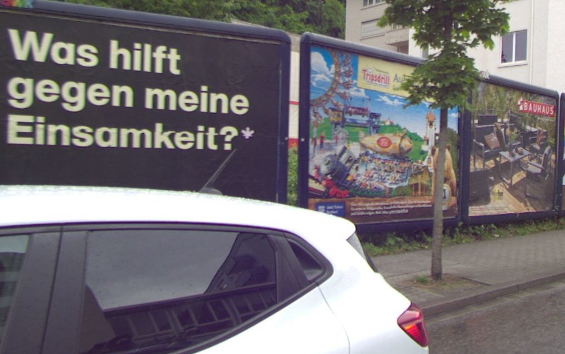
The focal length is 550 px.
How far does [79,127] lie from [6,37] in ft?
4.15

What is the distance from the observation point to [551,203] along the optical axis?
12.3 metres

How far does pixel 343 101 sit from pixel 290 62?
1.05 m

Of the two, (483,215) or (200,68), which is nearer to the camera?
(200,68)

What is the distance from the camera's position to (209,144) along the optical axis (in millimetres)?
7491

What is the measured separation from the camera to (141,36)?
23.5 ft

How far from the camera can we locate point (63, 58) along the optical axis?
22.8ft

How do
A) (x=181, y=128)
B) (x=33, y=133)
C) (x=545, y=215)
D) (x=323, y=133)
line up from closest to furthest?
(x=33, y=133)
(x=181, y=128)
(x=323, y=133)
(x=545, y=215)

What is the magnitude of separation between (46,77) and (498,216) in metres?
8.49

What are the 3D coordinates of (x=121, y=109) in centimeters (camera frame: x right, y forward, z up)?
(-203, 716, 83)

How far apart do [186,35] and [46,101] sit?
1888 millimetres

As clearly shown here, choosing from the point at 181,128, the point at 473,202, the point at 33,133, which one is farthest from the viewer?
the point at 473,202

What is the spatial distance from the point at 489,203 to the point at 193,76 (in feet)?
21.2

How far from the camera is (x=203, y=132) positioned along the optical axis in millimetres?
7472

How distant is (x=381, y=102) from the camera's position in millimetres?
8784

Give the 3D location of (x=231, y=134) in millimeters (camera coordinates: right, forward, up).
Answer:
(-681, 7612, 552)

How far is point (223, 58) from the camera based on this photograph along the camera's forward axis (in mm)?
7537

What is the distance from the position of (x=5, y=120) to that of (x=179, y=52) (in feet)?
7.26

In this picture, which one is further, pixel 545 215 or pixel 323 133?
pixel 545 215

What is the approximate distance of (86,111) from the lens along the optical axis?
7.02 metres

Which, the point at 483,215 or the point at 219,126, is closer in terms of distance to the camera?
the point at 219,126

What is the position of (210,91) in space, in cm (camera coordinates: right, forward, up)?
(-96, 747, 111)

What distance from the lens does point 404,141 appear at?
9133mm
